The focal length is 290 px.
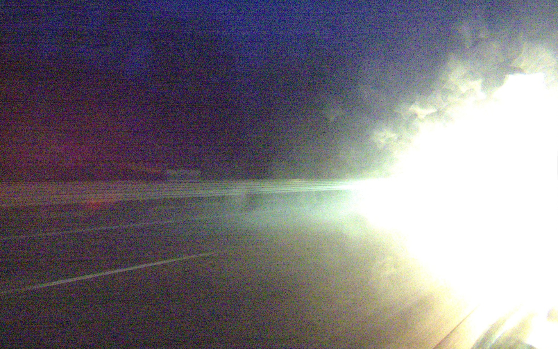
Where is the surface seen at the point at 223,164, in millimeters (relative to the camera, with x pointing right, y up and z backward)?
(-3992, 480, -22201)

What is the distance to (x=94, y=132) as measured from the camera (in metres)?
20.0

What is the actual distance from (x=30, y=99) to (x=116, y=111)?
5790mm

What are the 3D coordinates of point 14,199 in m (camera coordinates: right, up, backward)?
(-8.06, -0.85, -8.91)

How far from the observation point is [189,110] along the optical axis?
1078 inches

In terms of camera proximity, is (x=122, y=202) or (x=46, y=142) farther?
(x=46, y=142)

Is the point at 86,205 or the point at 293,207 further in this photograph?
the point at 293,207

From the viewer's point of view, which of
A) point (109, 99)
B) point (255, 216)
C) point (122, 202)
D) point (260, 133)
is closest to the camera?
point (255, 216)

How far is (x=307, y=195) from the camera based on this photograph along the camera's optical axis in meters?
17.6

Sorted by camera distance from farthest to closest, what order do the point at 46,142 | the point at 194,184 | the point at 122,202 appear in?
the point at 46,142 > the point at 194,184 > the point at 122,202

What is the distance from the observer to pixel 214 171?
67.8 ft

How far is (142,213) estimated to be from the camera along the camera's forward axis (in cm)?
1133

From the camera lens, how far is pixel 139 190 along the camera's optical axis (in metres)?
11.3

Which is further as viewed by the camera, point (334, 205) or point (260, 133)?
point (260, 133)

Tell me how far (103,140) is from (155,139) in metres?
10.7

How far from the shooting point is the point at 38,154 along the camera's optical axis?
50.6 feet

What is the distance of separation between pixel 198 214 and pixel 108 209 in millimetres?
3671

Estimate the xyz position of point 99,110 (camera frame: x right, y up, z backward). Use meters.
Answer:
(-12.11, 4.01, -19.88)

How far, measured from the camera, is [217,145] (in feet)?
75.8

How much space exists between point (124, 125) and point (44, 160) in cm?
625

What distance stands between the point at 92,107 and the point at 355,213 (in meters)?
18.9

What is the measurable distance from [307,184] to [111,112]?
574 inches

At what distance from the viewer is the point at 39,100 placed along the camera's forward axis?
1629 cm
